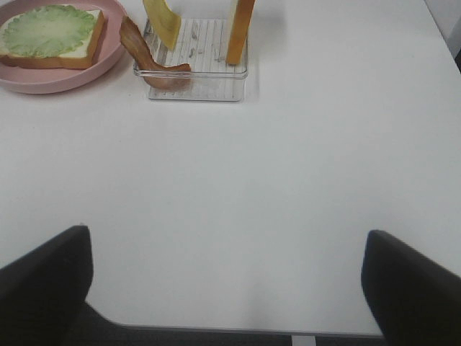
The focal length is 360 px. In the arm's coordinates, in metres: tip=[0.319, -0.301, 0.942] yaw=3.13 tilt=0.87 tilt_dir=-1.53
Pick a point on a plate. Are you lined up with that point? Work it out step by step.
Plate: at (27, 81)
Where the gripper would land if it went straight down: (238, 318)
Offset right in the picture ~ -0.265 m
Offset up in the picture ~ 0.282 m
Picture right, in the arm's axes = (cos(yaw), sin(yaw)) = (cos(3.13), sin(3.13)) = (-1.000, 0.012)
Picture up, in the arm's axes = (-sin(yaw), cos(yaw)) = (-0.012, -1.000)
Move = offset right * picture right + offset up * picture up = -0.265 * (-1.000, 0.012) + 0.282 * (-0.012, -1.000) = (0.262, -0.285) m
Goal = tip + move = (0.319, -0.301) + (0.262, -0.285) = (0.581, -0.586) m
Distance to move = sqrt(0.262**2 + (-0.285)**2) = 0.387 m
Lined up (within 0.02 m)? 0.387 >= 0.02, so no
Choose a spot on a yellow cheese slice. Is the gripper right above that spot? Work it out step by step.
Yellow cheese slice: at (166, 21)
Where the gripper would land if it went straight down: (238, 318)
Offset right in the picture ~ -0.095 m
Offset up in the picture ~ 0.377 m
Picture right, in the arm's axes = (cos(yaw), sin(yaw)) = (cos(3.13), sin(3.13)) = (-1.000, 0.012)
Picture up, in the arm's axes = (-sin(yaw), cos(yaw)) = (-0.012, -1.000)
Move = offset right * picture right + offset up * picture up = -0.095 * (-1.000, 0.012) + 0.377 * (-0.012, -1.000) = (0.090, -0.378) m
Goal = tip + move = (0.319, -0.301) + (0.090, -0.378) = (0.409, -0.679) m
Distance to move = sqrt(0.090**2 + (-0.378)**2) = 0.389 m
Lined up (within 0.02 m)? 0.389 >= 0.02, so no
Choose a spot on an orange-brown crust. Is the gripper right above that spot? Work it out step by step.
Orange-brown crust: at (55, 61)
Where the gripper would land if it went straight down: (238, 318)
Offset right in the picture ~ -0.230 m
Offset up in the picture ~ 0.302 m
Picture right, in the arm's axes = (cos(yaw), sin(yaw)) = (cos(3.13), sin(3.13)) = (-1.000, 0.012)
Picture up, in the arm's axes = (-sin(yaw), cos(yaw)) = (-0.012, -1.000)
Move = offset right * picture right + offset up * picture up = -0.230 * (-1.000, 0.012) + 0.302 * (-0.012, -1.000) = (0.226, -0.305) m
Goal = tip + move = (0.319, -0.301) + (0.226, -0.305) = (0.545, -0.606) m
Distance to move = sqrt(0.226**2 + (-0.305)**2) = 0.380 m
Lined up (within 0.02 m)? 0.380 >= 0.02, so no
